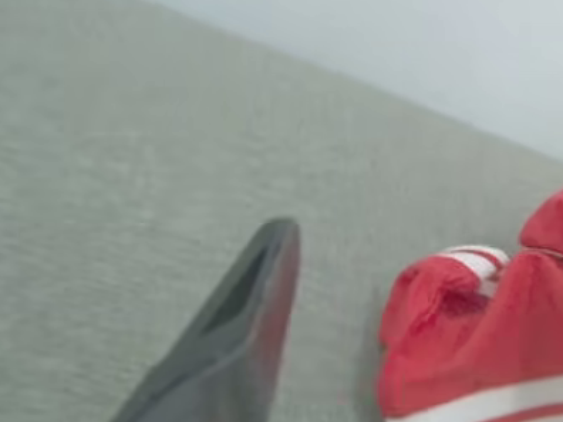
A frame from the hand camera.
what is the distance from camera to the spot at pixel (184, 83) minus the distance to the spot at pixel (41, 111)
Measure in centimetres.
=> The gap is 5.1 centimeters.
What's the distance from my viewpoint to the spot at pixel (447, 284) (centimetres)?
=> Roughly 21.8 centimeters from the viewpoint.
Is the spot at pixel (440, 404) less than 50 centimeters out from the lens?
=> yes
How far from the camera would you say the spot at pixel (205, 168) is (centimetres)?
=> It's roughly 27.5 centimeters from the lens.
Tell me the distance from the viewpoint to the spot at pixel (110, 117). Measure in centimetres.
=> The depth is 28.1 centimeters.
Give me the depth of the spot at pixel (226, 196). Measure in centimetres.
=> 26.6 centimeters.
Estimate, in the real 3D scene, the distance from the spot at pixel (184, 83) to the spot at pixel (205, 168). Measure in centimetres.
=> Close to 6.2 centimeters.
